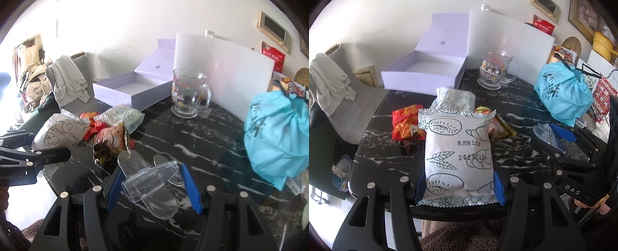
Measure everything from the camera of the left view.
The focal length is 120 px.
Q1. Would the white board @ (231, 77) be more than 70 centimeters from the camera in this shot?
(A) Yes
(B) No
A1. B

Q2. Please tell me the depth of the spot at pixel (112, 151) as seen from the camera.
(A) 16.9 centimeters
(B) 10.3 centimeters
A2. A

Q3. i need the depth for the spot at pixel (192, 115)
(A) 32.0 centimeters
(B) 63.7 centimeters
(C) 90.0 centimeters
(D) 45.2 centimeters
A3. A

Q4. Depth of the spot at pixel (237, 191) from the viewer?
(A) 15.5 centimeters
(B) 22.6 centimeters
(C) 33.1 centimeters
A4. A

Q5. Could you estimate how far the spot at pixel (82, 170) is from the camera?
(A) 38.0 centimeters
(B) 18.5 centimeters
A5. B

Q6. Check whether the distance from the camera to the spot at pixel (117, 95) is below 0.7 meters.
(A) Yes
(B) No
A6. A

